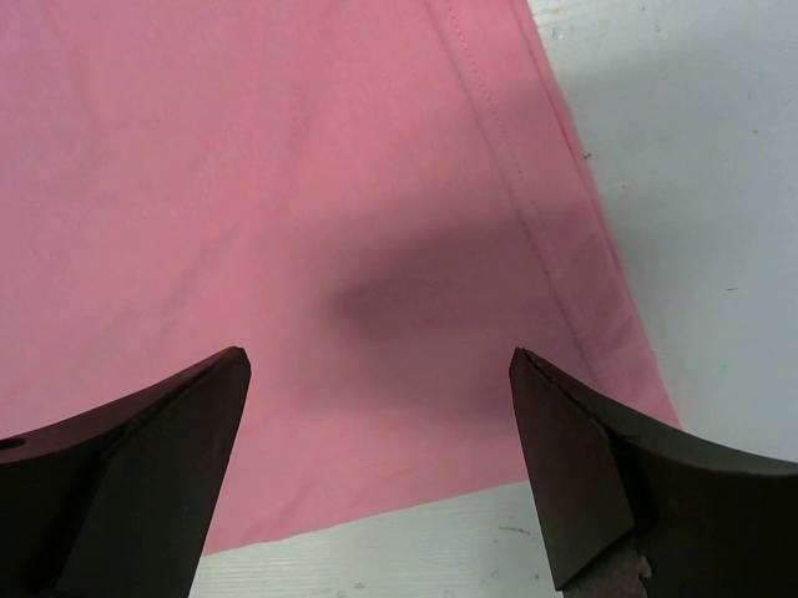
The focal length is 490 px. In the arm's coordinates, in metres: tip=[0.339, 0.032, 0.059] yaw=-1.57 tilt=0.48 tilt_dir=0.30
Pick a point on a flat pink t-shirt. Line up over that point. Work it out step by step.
Flat pink t-shirt: pixel (312, 187)
Where the gripper would land: (402, 297)
Gap right in the image ≈ -0.033 m
Gap up in the image ≈ 0.042 m
Image right, in the arm's axes = (cos(yaw), sin(yaw)) = (cos(-1.57), sin(-1.57)) = (0.001, -1.000)
Image up, in the arm's axes = (-sin(yaw), cos(yaw)) = (1.000, 0.001)
Move = gap right * image right + gap up * image up = -0.033 * (0.001, -1.000) + 0.042 * (1.000, 0.001) = (0.042, 0.033) m
New position = tip + move = (0.339, 0.032) + (0.042, 0.033) = (0.381, 0.065) m
Distance to move = sqrt(0.042^2 + 0.033^2) = 0.053 m
Lined up before moving (within 0.02 m)? 0.053 >= 0.02, so no
